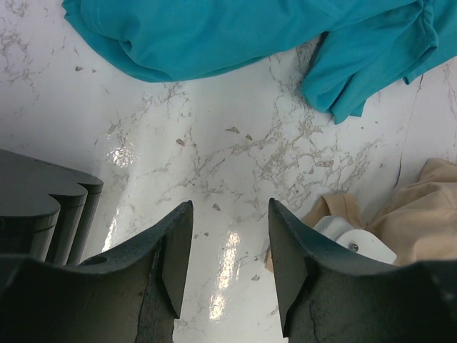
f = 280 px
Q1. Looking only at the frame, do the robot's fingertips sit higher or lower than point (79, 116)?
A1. lower

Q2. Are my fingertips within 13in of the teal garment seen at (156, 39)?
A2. yes

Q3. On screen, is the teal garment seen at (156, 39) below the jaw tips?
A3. no

